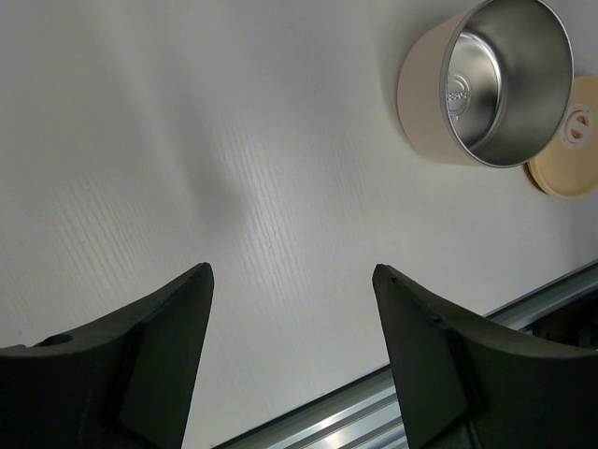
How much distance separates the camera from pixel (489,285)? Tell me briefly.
About 364 mm from the camera.
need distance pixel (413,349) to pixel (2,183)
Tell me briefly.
Around 256 mm.
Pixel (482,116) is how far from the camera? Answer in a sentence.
Pixel (482,116) sits about 321 mm away.
